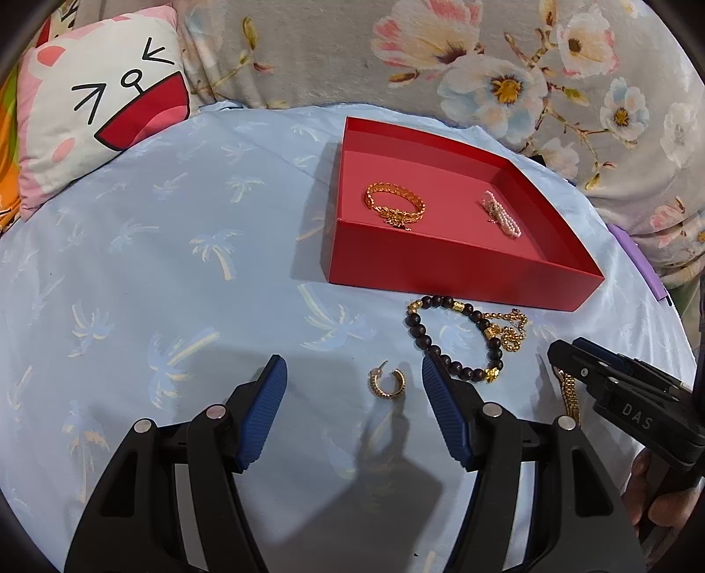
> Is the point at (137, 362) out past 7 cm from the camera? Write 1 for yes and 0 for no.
1
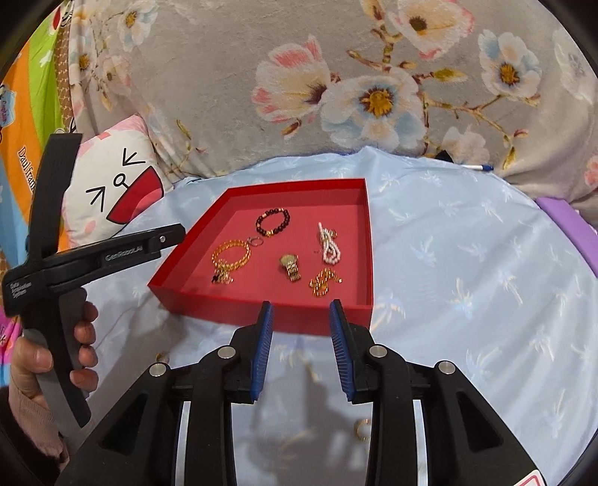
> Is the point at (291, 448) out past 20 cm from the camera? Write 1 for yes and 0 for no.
0
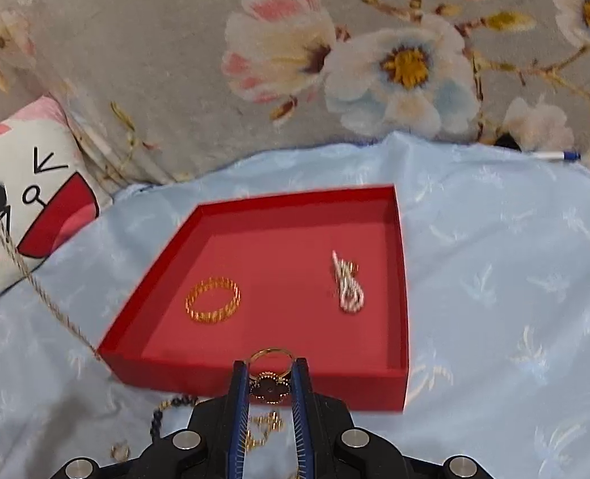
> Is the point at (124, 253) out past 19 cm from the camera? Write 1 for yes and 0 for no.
1
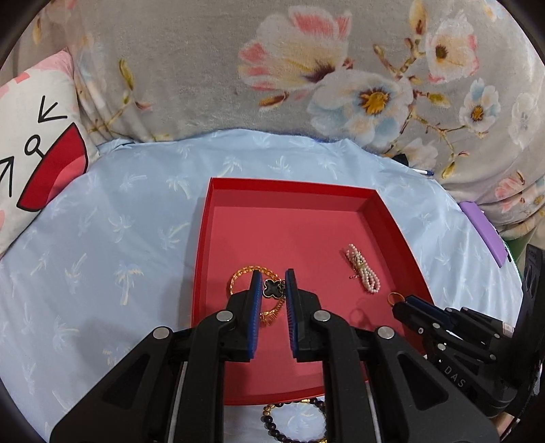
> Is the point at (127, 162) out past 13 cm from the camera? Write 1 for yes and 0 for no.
1
